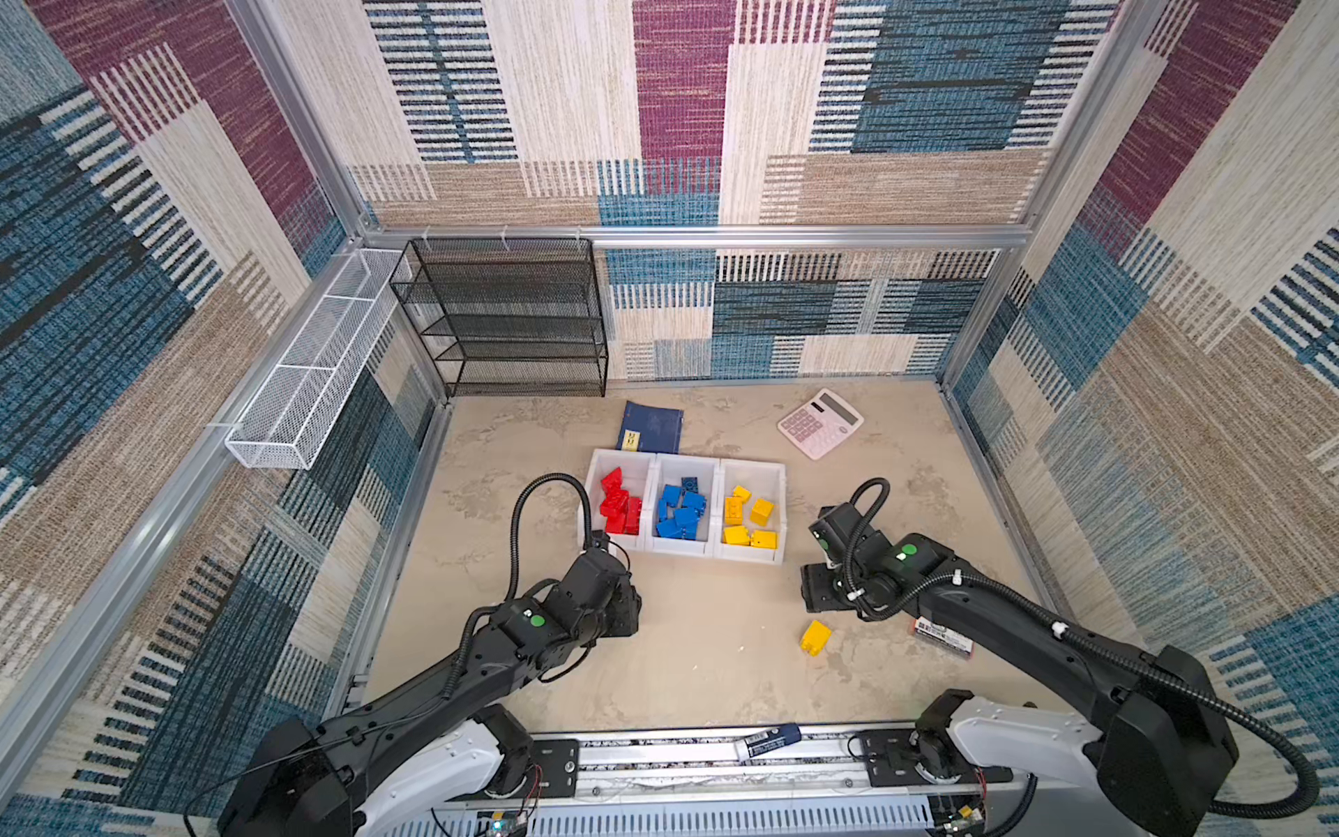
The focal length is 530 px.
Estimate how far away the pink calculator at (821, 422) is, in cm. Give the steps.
Edges: (803, 401), (839, 444)
True size ≈ 12.5 cm
Size in the image = √((839 - 803)² + (444 - 401)²) = 56 px
Distance from the camera = focal length · true size / size in the image = 530 · 12.5 / 56 = 118.3 cm
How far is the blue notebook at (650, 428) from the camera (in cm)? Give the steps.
Edges: (620, 423), (681, 434)
True size ≈ 13.0 cm
Size in the image = √((681 - 620)² + (434 - 423)²) = 62 px
Distance from the camera = focal length · true size / size in the image = 530 · 13.0 / 62 = 111.1 cm
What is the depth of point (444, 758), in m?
0.573
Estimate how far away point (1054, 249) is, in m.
0.914
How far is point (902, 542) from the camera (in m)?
0.609
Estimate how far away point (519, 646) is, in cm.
55.4
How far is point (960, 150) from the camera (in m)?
0.868
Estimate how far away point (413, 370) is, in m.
1.157
